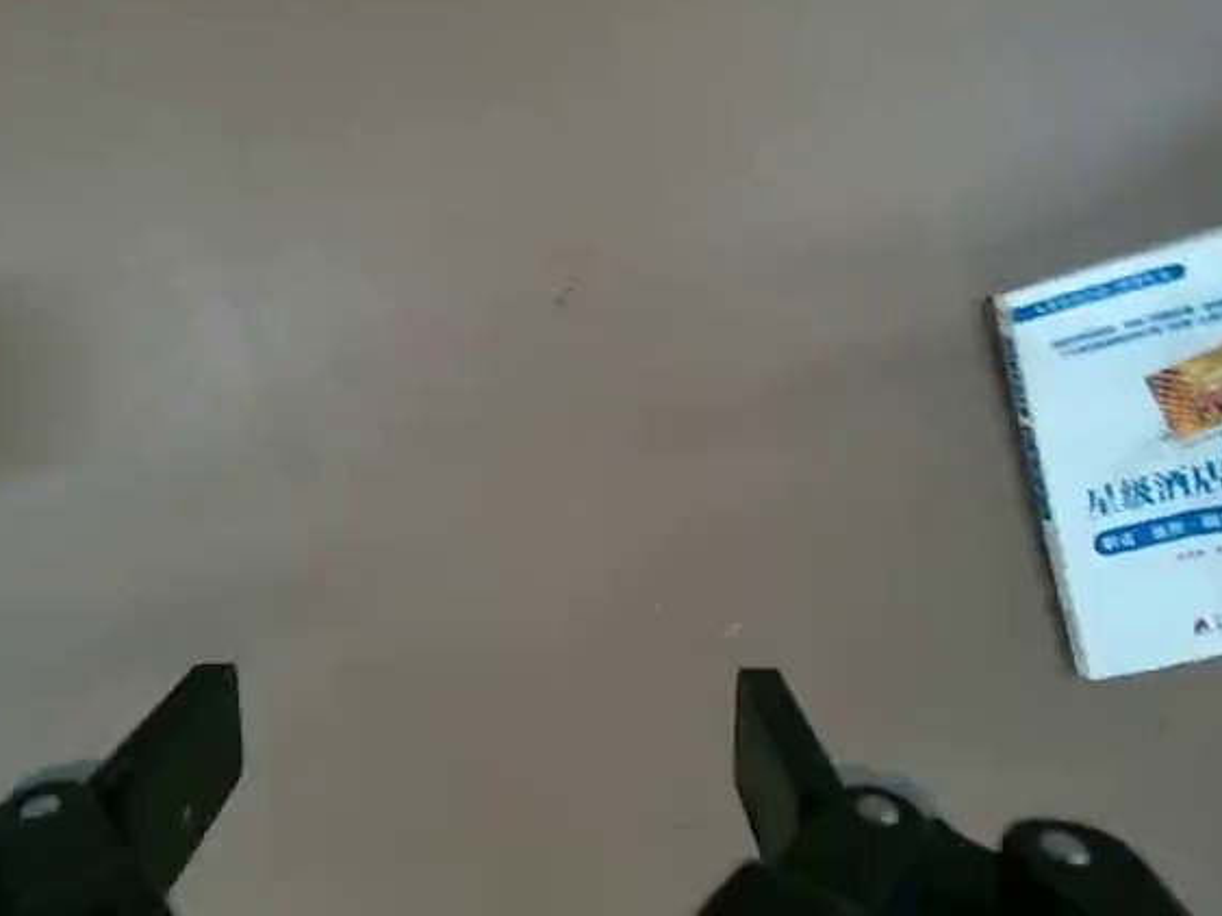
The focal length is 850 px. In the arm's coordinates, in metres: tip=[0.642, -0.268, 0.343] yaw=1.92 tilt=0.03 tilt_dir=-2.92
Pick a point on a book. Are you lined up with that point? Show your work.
Book: at (1114, 350)
Going straight down, the gripper lands at: (531, 434)
Offset right in the image ≈ 0.318 m
Offset up in the image ≈ 0.050 m
Image right, in the arm's axes = (cos(yaw), sin(yaw)) = (cos(1.92), sin(1.92)) = (-0.342, 0.940)
Image up, in the arm's axes = (-sin(yaw), cos(yaw)) = (-0.940, -0.342)
Move = offset right × image right + offset up × image up = 0.318 × (-0.342, 0.940) + 0.050 × (-0.940, -0.342) = (-0.156, 0.282) m
Target = tip + move = (0.642, -0.268) + (-0.156, 0.282) = (0.486, 0.014) m
Length of the move = √((-0.156)² + 0.282²) = 0.322 m
Lined up (within 0.02 m)? 0.322 ≥ 0.02, so no
